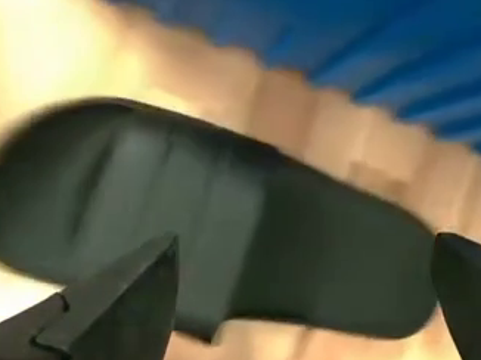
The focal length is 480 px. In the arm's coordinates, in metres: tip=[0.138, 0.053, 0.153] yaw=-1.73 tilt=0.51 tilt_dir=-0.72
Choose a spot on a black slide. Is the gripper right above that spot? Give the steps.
Black slide: at (211, 238)
Going straight down, the gripper lands at: (226, 236)
Error right in the image ≈ -0.006 m
Error up in the image ≈ -0.001 m
Image right, in the arm's axes = (cos(yaw), sin(yaw)) = (cos(-1.73), sin(-1.73)) = (-0.159, -0.987)
Image up, in the arm's axes = (-sin(yaw), cos(yaw)) = (0.987, -0.159)
Move = error right * image right + error up * image up = -0.006 * (-0.159, -0.987) + (-0.001) * (0.987, -0.159) = (0.000, 0.006) m
Goal = tip + move = (0.138, 0.053) + (0.000, 0.006) = (0.138, 0.059) m
Distance to move = sqrt(0.000^2 + 0.006^2) = 0.006 m
Lined up (within 0.02 m)? 0.006 < 0.02, so yes
